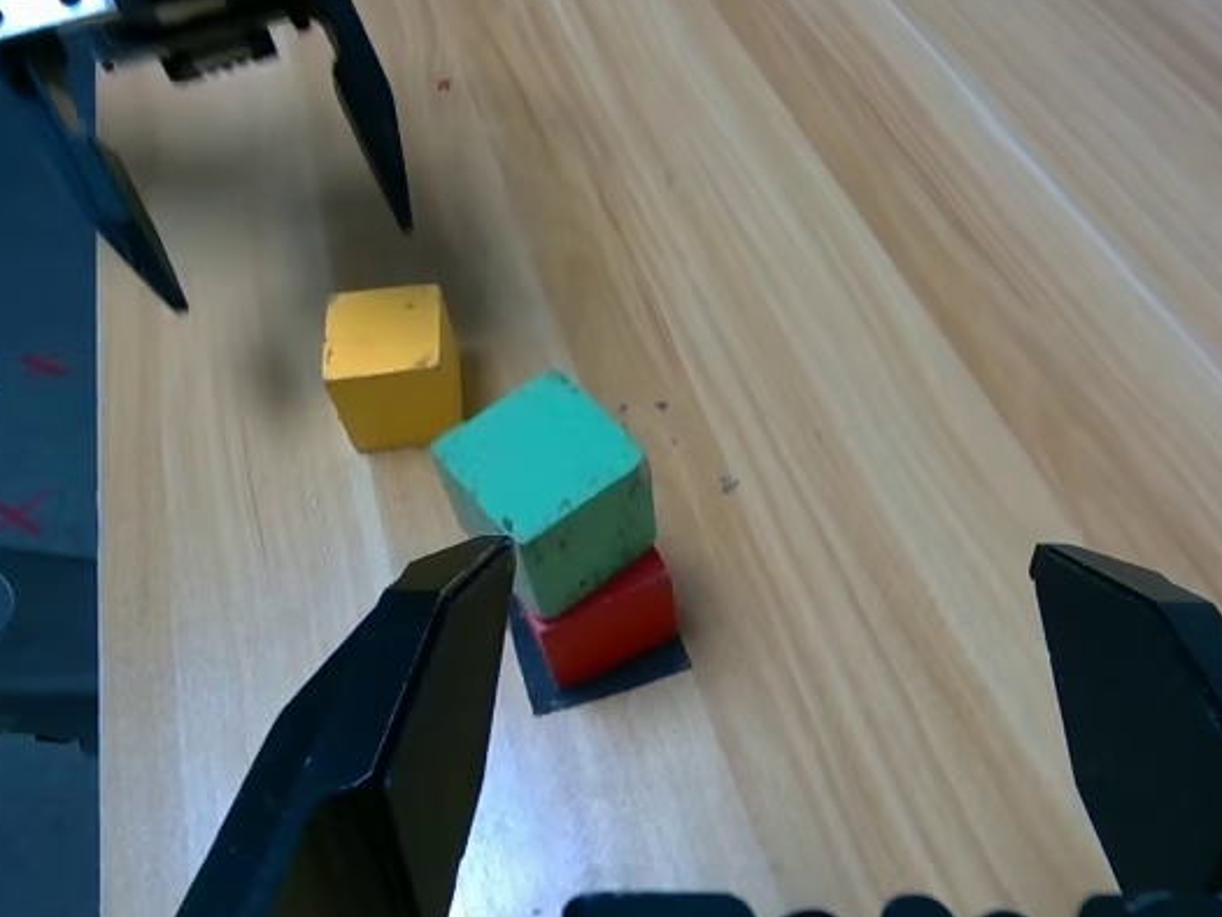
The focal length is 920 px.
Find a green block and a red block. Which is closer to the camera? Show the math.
Green block: pixel (541, 468), depth ≈ 22.5 cm
Red block: pixel (624, 620), depth ≈ 26.3 cm
Depths: 22.5 < 26.3
Answer: green block
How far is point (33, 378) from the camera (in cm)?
136.4
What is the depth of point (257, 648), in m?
0.286
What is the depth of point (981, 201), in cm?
39.2
